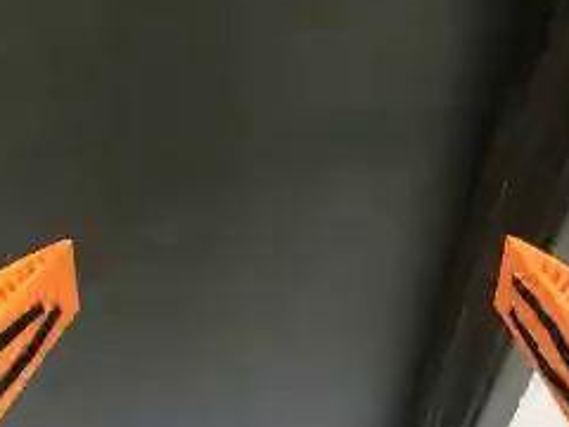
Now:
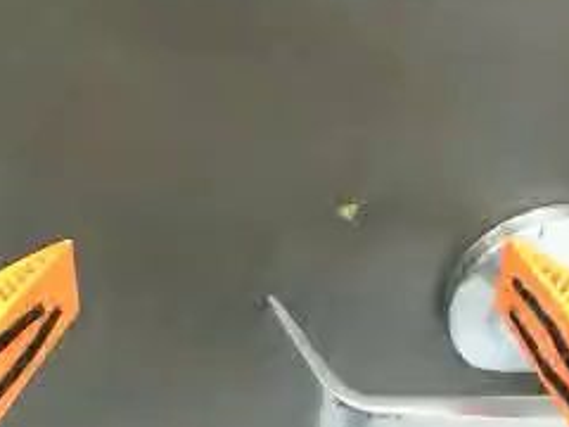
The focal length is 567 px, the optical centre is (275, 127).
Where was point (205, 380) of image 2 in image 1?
out of view
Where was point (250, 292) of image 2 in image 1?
out of view
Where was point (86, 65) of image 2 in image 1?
out of view
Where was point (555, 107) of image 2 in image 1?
out of view
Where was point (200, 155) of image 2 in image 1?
out of view
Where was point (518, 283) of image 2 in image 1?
on the gripper
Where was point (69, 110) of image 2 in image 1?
out of view
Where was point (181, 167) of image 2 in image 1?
out of view
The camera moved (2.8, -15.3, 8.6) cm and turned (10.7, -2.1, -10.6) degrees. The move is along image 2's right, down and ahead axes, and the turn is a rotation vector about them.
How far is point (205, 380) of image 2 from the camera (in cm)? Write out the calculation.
Match in image 1: out of view, so can't triangulate
Estimated depth ≈ 26.2 cm
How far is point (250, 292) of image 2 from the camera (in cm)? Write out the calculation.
Match in image 1: out of view, so can't triangulate
Estimated depth ≈ 24.1 cm
